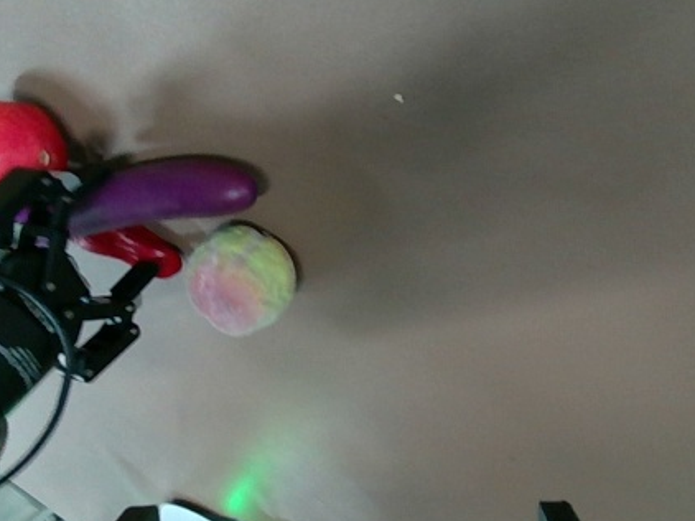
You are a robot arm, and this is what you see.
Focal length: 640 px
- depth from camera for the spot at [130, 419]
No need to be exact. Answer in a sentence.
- It's 859 mm away.
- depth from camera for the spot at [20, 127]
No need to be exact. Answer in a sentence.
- It's 457 mm away.
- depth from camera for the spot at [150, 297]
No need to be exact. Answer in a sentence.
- It's 611 mm away.
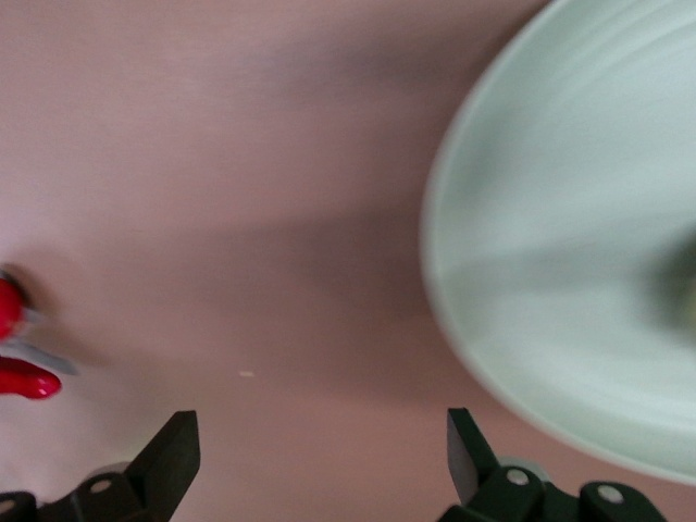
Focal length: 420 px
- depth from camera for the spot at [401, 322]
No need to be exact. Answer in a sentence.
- It's 251 mm away.
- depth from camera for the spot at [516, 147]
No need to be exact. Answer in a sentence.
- It's 170 mm away.
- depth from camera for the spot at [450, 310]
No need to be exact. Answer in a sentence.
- It's 205 mm away.
